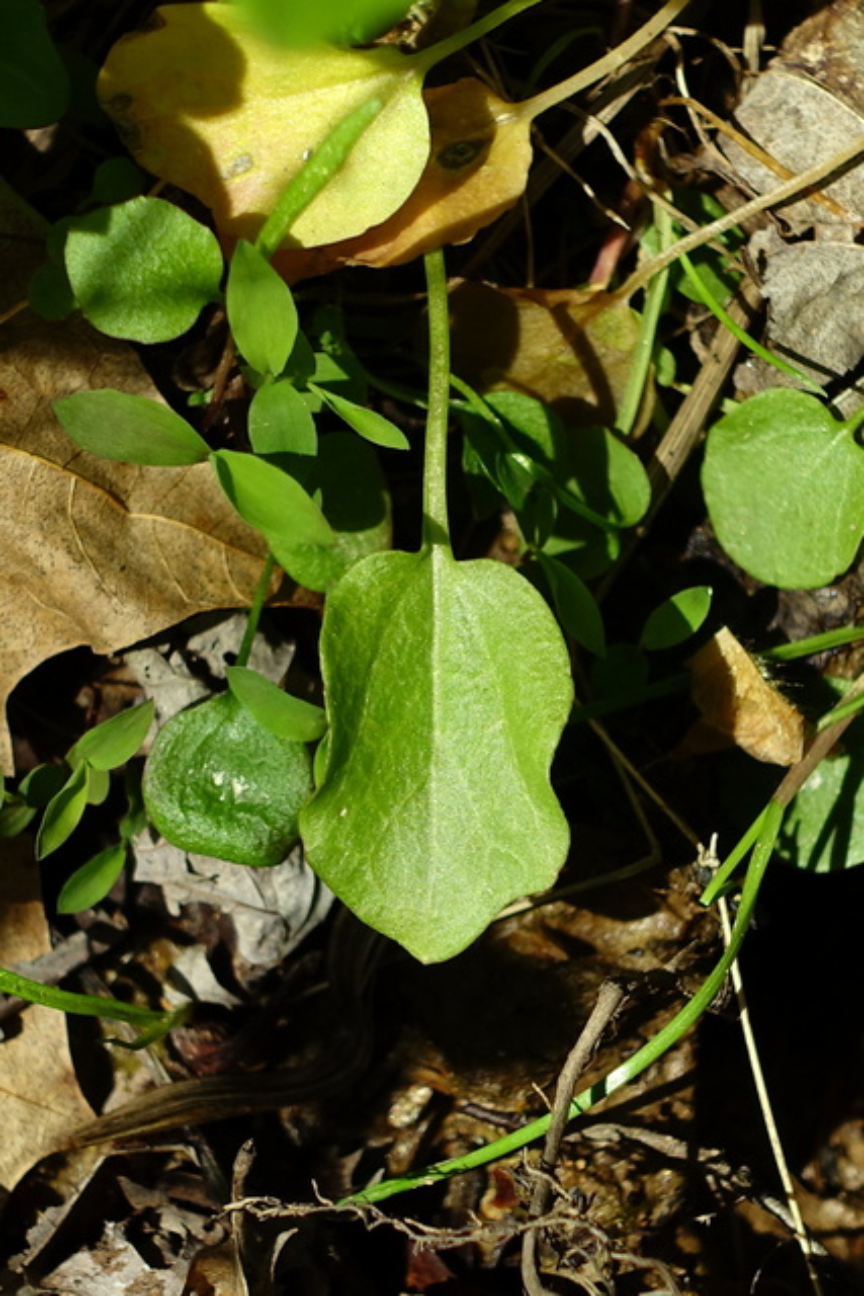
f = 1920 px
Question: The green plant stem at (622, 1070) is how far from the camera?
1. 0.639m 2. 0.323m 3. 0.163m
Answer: 3

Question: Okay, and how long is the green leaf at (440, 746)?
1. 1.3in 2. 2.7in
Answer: 1

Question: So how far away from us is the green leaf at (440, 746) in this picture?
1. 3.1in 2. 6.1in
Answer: 2

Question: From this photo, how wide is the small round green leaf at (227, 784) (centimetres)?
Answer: 1.5cm

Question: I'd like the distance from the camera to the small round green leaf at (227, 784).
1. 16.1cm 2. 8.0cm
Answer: 1

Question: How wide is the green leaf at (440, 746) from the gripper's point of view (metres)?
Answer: 0.018m

